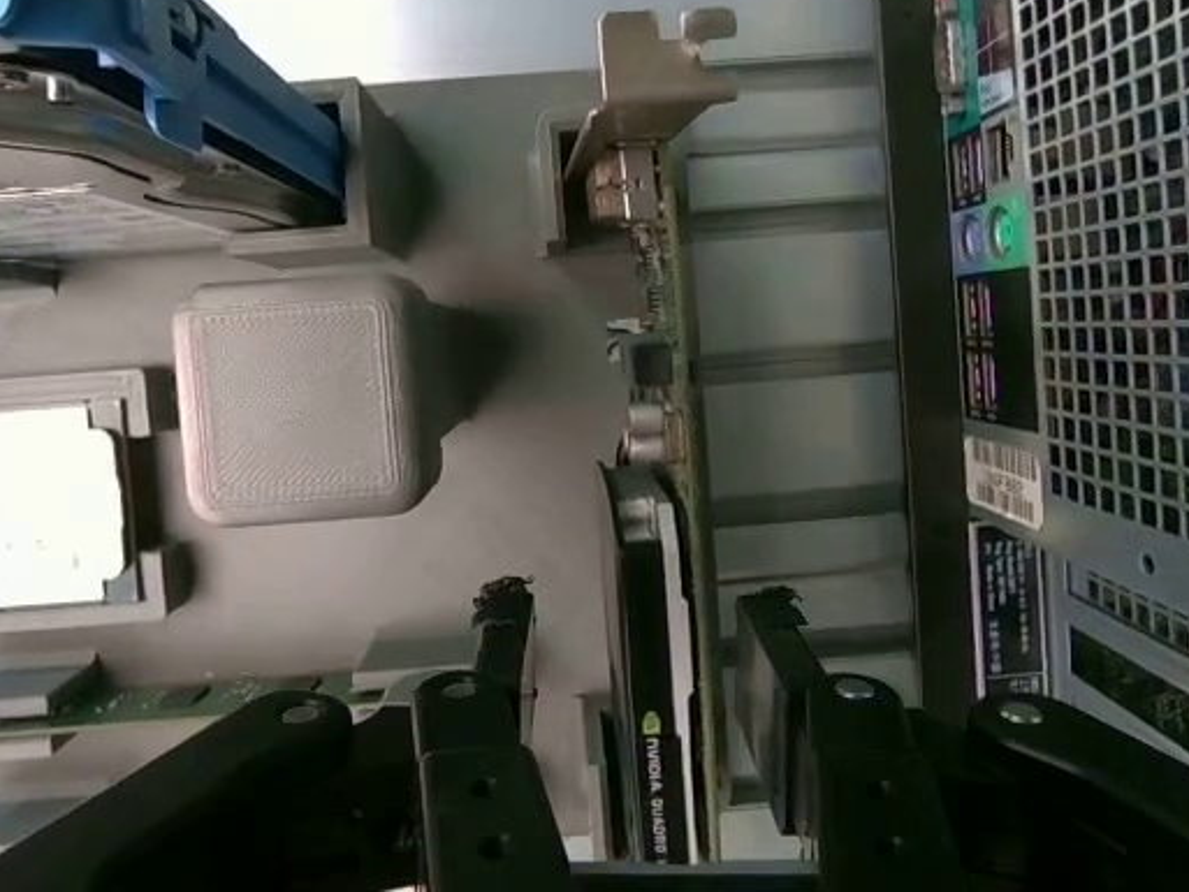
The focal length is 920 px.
> Sorting objects by depth in ascending order, with depth measured from the camera, which comes first, the grey block at (300,397) or the gpu?
the grey block
> Which side of centre, right or left, is the only one the grey block at (300,397) is absent from?
right
> After rotating the picture half a turn, is the processor chip at (35,508) on the right or left of the gpu?
right
> If pixel size alone were used to judge real size, would that method overestimate or underestimate the grey block at (300,397) relative to the gpu?
overestimate
> Sweeping a ruler's edge bottom-to-top across the picture, which object does it meet first, the gpu or the grey block at (300,397)?
the gpu
> Does the left side of the frame lie nearer to the processor chip at (35,508) than the right side does?
yes
